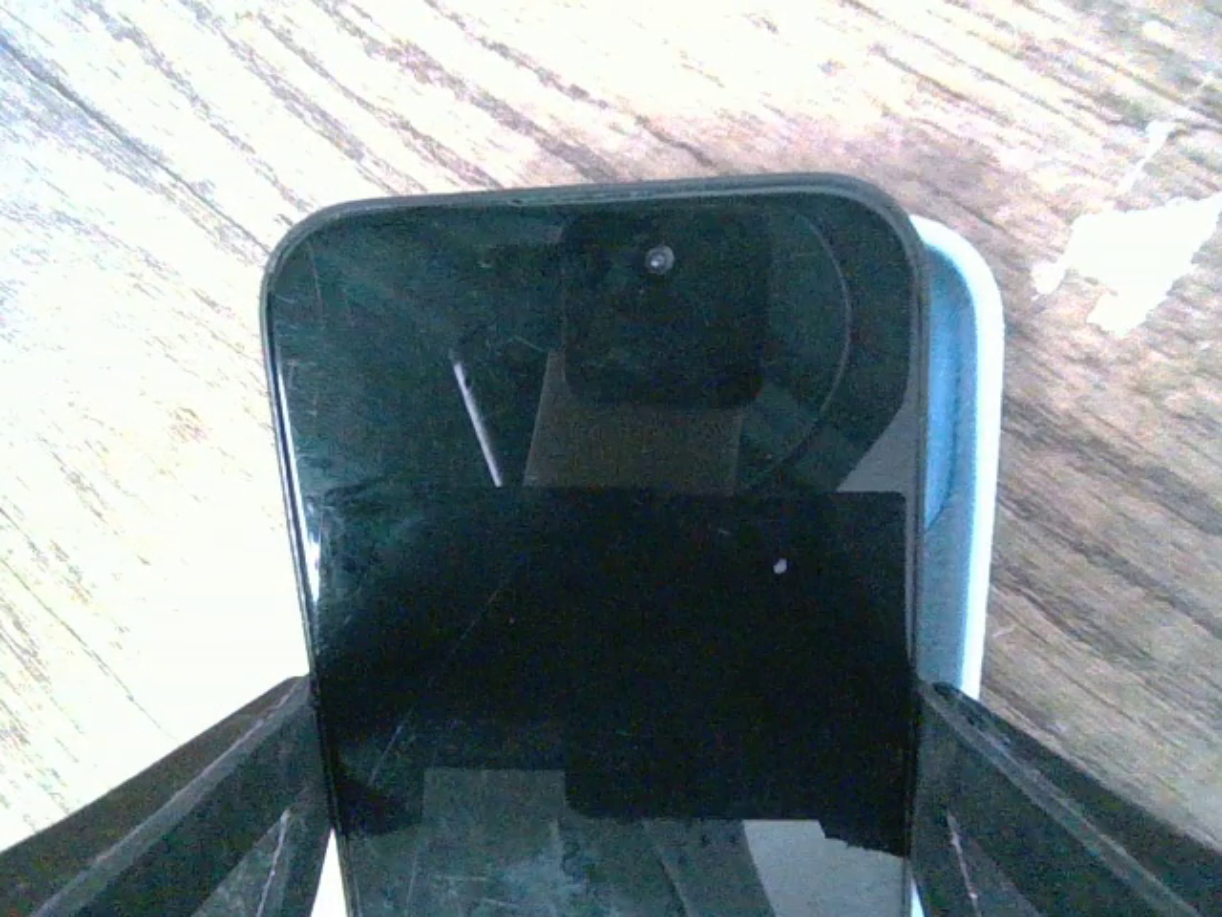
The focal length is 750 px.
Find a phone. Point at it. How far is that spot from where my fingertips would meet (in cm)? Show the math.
Where the fingertips would meet: at (619, 727), depth ≈ 9.5 cm
Phone: at (583, 419), depth ≈ 8.6 cm
Ahead = object depth − fingertip depth = 8.6 − 9.5 = -0.9 cm
Right of the fingertips ≈ -0.4 cm
Down from the fingertips ≈ -3.9 cm
Straight-line distance = √(ahead² + right² + down²) = √((-0.9)² + (-0.4)² + (-3.9)²) = 4.0 cm
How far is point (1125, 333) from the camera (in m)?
0.10
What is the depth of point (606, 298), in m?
0.09
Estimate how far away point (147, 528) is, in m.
0.14
